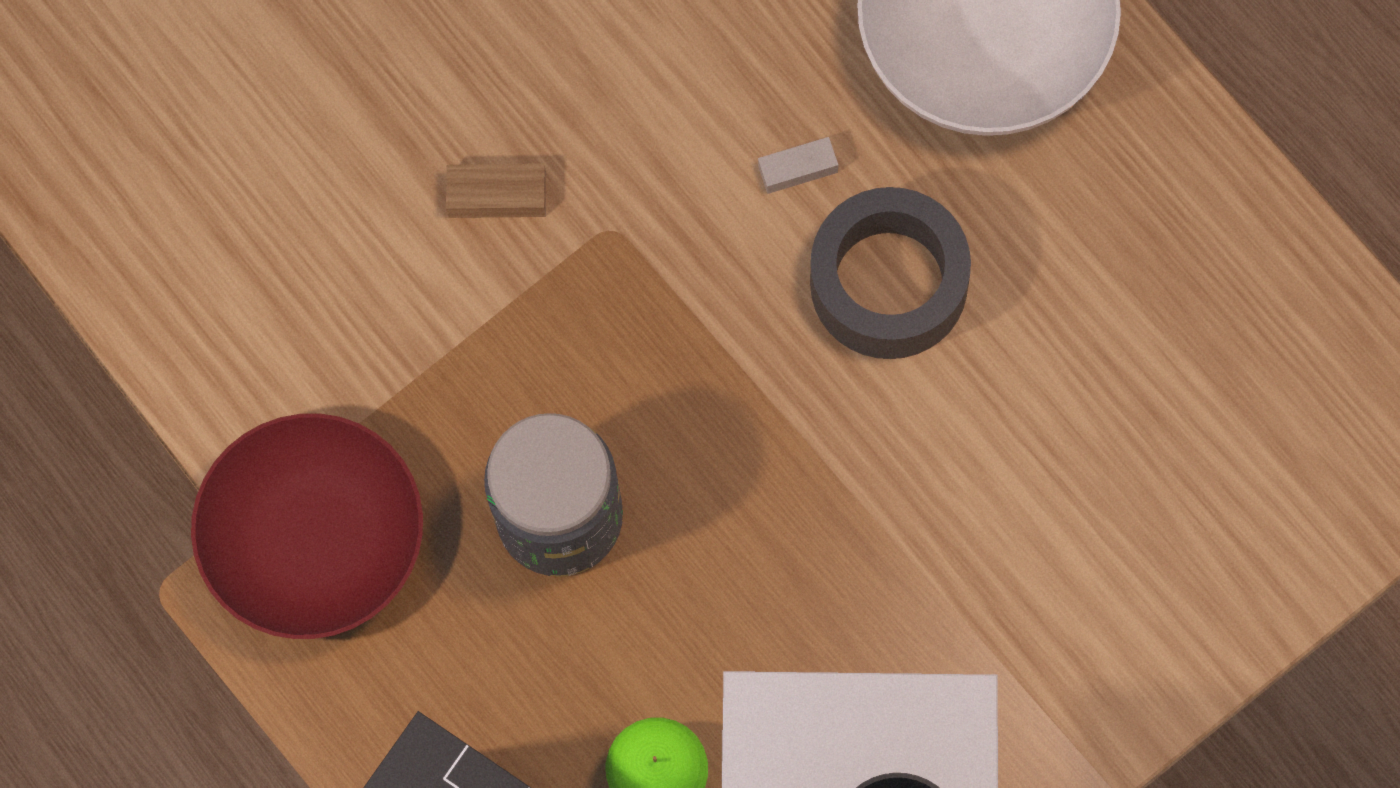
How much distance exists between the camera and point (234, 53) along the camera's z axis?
262.9cm

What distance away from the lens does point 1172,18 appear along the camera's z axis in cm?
360.0

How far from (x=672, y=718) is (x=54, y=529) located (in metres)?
1.171

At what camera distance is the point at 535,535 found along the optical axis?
7.917ft

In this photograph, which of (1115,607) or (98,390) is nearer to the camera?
(1115,607)

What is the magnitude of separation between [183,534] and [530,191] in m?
1.022

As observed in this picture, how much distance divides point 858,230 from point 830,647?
0.297 meters

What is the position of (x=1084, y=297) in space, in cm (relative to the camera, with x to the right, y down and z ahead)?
(27.3, -6.9, 256.1)

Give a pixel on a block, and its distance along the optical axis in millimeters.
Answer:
[798, 165], 2576 millimeters

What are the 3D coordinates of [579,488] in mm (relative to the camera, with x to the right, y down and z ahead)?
(-80, 63, 2404)

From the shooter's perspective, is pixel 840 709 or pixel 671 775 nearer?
pixel 840 709

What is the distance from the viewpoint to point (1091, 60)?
2.571 m

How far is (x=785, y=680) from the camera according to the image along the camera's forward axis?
7.444 ft

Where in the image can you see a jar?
(554,494)

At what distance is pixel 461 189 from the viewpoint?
257.3 centimetres

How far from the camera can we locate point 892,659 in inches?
98.13

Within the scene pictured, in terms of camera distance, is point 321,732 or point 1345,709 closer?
point 321,732

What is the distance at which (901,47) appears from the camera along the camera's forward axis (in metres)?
2.601

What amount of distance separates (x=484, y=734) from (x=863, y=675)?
13.26 inches
